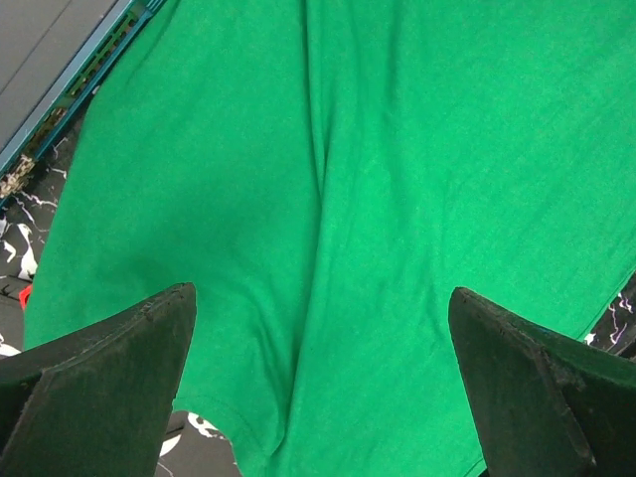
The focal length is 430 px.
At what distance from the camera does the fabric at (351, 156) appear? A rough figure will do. 281 millimetres.
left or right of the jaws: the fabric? Right.
